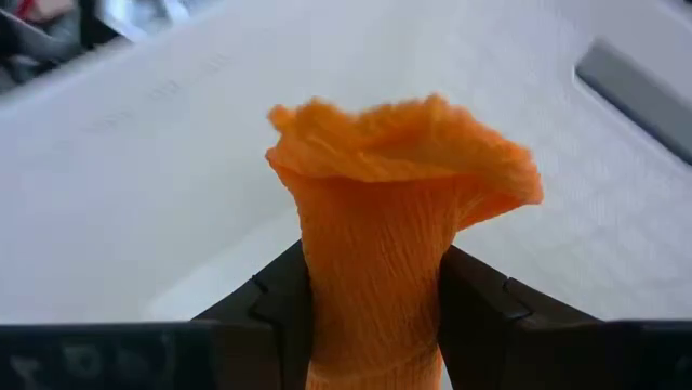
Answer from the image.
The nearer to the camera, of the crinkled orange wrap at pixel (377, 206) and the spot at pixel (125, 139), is the crinkled orange wrap at pixel (377, 206).
